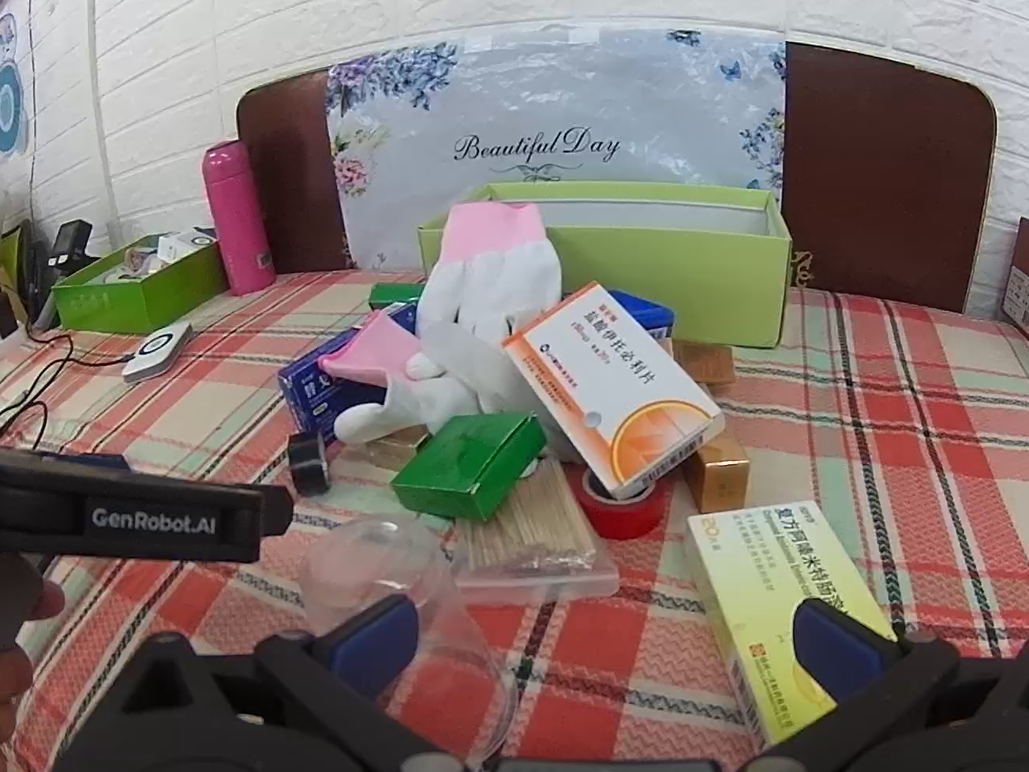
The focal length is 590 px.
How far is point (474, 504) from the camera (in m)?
0.262
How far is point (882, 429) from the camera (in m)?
0.352
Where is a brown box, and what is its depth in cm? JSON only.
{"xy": [717, 471], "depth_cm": 27.9}
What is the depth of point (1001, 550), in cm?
26.2
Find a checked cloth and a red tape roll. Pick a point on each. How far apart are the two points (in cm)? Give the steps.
Checked cloth: at (997, 507), depth ≈ 28.9 cm
Red tape roll: at (630, 518), depth ≈ 27.6 cm
Offset in the image plane ≈ 22.0 cm
Depth offset = 28.9 - 27.6 = 1.3 cm
Distance = sqrt(offset in the image plane^2 + depth offset^2) = sqrt(22.0^2 + 1.3^2) = 22.0 cm
